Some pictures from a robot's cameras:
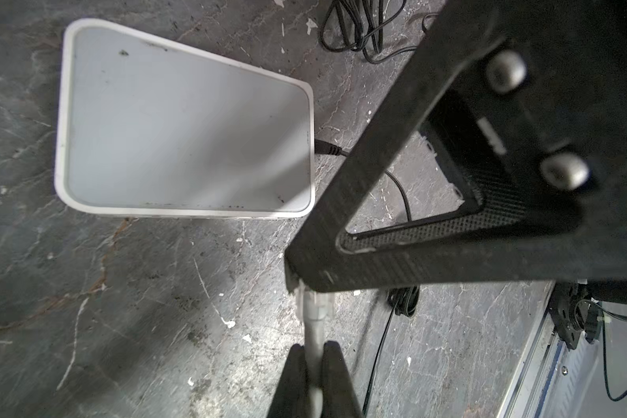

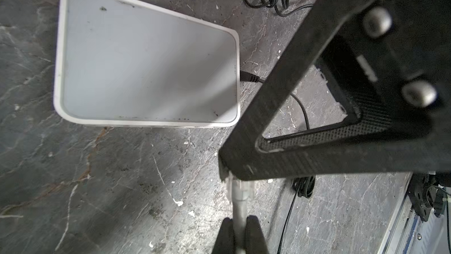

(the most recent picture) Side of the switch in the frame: left.
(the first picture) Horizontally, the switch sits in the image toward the left.
